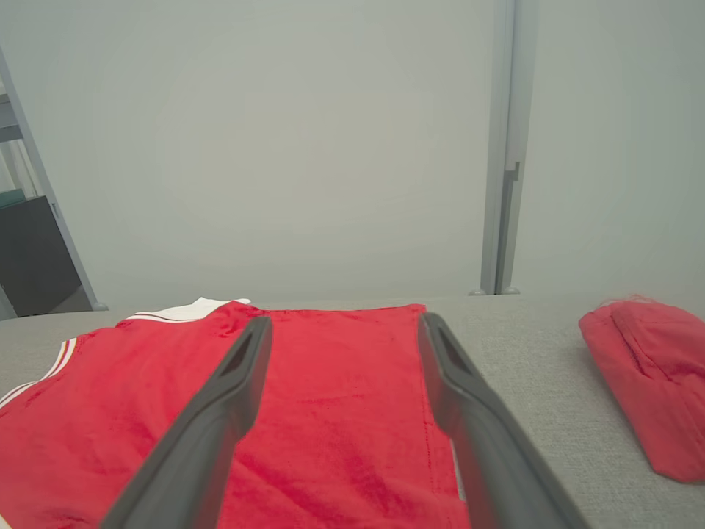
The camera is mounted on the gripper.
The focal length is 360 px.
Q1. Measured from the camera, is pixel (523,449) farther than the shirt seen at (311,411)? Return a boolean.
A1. False

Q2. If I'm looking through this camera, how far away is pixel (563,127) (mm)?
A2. Its depth is about 663 mm.

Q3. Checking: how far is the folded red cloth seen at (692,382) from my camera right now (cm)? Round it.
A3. It's about 23 cm away.

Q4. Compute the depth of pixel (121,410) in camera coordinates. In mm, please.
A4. Around 299 mm.

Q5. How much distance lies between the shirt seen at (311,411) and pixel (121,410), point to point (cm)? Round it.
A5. Looks like 17 cm.

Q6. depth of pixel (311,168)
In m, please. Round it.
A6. Close to 0.73 m.

